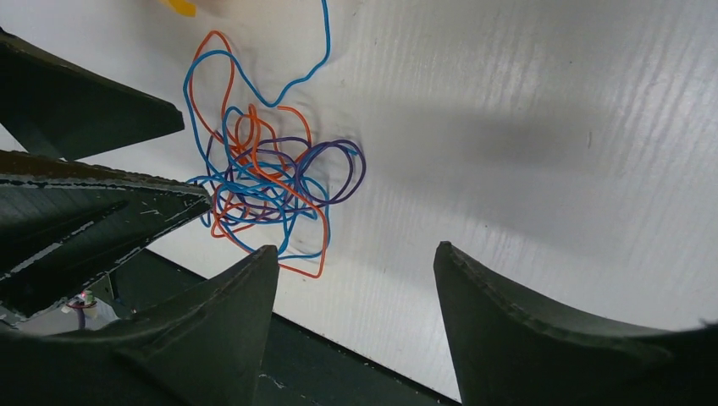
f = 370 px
From the camera, how far is the spot at column 206, row 292, in cm? Just the number.

9

From the camera, how far is the spot at column 341, row 90, in cm? Just the number.

19

From the camera, how far is the spot at column 208, row 225, in cm? Just the number.

28

